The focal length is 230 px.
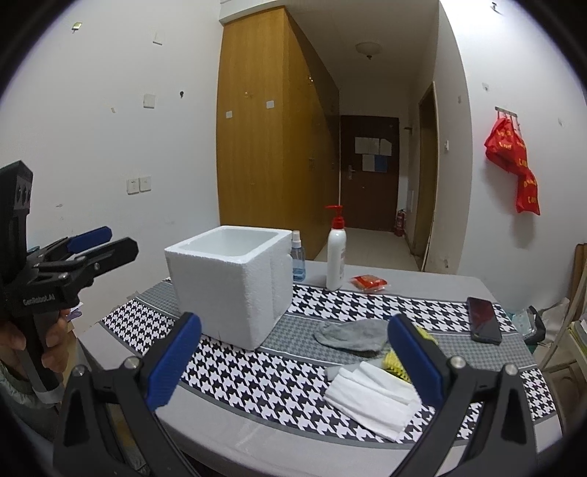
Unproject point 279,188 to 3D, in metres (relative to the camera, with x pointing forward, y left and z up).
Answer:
(1.570, 0.105, 0.442)

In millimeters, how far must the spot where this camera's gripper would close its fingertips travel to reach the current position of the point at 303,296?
390

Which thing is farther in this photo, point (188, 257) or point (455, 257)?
point (455, 257)

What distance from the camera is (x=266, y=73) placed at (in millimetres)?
1287

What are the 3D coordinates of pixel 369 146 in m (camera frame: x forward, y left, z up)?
(3.441, -1.311, 1.782)

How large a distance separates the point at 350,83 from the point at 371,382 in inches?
165.81

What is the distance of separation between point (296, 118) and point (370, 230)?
9.042ft

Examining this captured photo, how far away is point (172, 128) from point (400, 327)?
1.605 meters

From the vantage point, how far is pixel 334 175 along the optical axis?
3.401 m

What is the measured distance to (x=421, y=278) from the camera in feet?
1.851

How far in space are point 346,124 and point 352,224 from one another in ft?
5.992

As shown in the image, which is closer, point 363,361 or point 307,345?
point 363,361

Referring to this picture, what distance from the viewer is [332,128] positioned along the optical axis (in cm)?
297.6

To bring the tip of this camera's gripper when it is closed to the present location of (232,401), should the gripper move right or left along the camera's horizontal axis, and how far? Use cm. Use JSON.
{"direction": "left", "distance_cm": 8.5}

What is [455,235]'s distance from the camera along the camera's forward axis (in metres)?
1.302

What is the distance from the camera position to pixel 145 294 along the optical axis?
1.630ft

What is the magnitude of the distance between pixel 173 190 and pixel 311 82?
175.2 cm

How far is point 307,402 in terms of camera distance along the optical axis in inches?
9.81

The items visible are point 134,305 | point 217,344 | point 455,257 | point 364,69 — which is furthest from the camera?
point 364,69

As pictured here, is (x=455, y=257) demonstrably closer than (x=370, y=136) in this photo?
Yes

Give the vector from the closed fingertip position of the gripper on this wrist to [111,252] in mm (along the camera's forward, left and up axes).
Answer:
(-11, 128, 35)

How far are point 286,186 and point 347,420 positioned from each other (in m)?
1.576

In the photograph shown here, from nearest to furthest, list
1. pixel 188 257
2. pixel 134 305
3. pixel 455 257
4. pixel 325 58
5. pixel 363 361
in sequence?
pixel 363 361 → pixel 188 257 → pixel 134 305 → pixel 455 257 → pixel 325 58

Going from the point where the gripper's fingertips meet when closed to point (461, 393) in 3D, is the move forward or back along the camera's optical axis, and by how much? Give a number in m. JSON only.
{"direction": "back", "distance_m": 0.083}

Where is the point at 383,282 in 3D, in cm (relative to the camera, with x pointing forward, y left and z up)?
(51.2, -21.7, -7.9)

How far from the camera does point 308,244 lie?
2.335m

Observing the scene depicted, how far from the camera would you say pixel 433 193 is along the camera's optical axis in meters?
2.354
